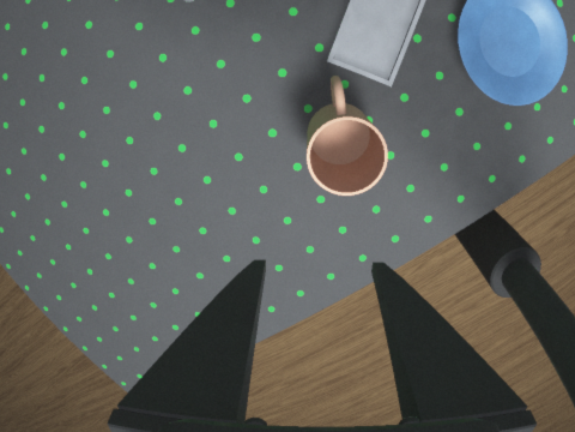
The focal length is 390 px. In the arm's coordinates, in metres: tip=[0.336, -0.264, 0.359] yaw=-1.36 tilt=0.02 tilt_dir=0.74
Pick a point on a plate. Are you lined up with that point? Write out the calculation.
Plate: at (513, 48)
Where the gripper would land: (312, 124)
Gap right in the picture: about 0.251 m
Gap up in the picture: about 0.116 m
Picture right, in the arm's axes = (cos(yaw), sin(yaw)) = (cos(-1.36), sin(-1.36)) = (0.209, -0.978)
Picture up, in the arm's axes = (-sin(yaw), cos(yaw)) = (0.978, 0.209)
Move = gap right * picture right + gap up * picture up = 0.251 * (0.209, -0.978) + 0.116 * (0.978, 0.209) = (0.166, -0.221) m
New position = tip + move = (0.336, -0.264) + (0.166, -0.221) = (0.502, -0.485) m
Distance to move = sqrt(0.166^2 + (-0.221)^2) = 0.276 m
Lined up (within 0.02 m)? 0.276 >= 0.02, so no
